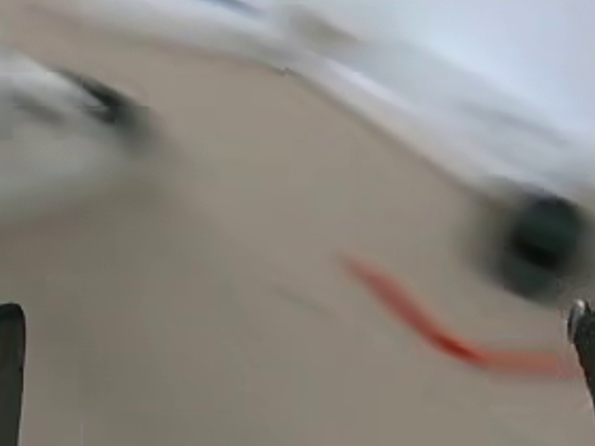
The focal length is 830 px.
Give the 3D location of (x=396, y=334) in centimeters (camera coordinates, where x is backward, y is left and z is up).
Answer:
(-39.7, -4.6, -5.3)

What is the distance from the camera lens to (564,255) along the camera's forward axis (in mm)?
446

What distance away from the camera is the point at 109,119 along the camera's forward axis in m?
0.431

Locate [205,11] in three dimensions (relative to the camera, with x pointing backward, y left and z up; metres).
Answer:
(-0.593, 0.066, 0.151)

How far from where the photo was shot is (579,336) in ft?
0.347

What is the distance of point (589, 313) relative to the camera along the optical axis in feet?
0.337

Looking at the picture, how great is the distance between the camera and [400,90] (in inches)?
22.71

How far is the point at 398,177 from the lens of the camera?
524 millimetres

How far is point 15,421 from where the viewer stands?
0.094 metres

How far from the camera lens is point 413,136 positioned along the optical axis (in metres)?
0.554

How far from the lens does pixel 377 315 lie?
406 millimetres
